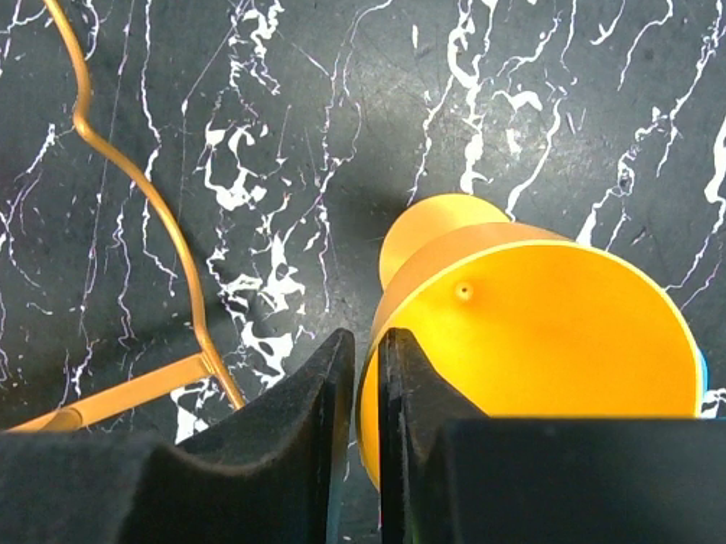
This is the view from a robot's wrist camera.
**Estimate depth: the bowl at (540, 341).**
About 19.2 cm

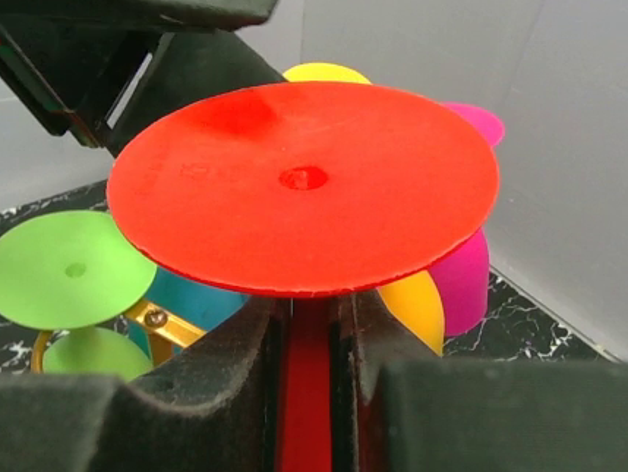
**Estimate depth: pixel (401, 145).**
About 11.6 cm

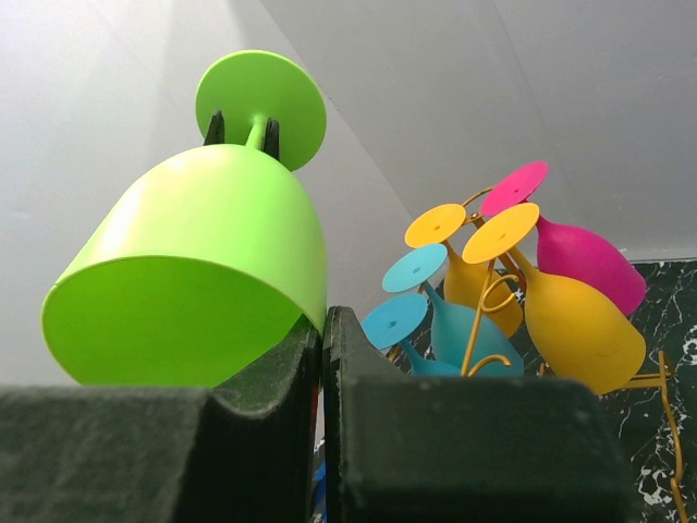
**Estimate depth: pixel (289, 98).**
About 23.4 cm

